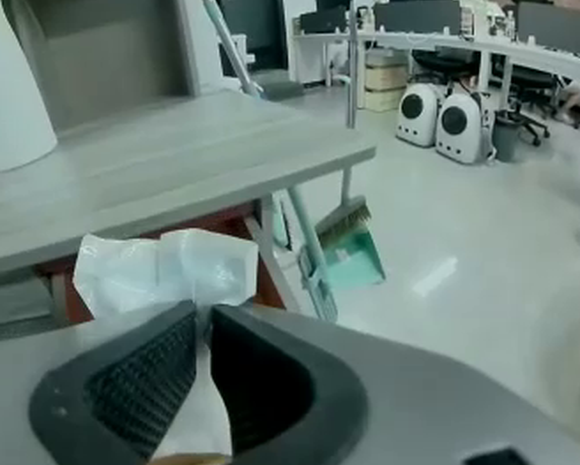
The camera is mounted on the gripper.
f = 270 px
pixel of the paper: (x=161, y=266)
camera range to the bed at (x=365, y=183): No bed visible.
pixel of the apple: No apple in this image.
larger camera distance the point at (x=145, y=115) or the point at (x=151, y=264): The point at (x=145, y=115).
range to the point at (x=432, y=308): 97cm.
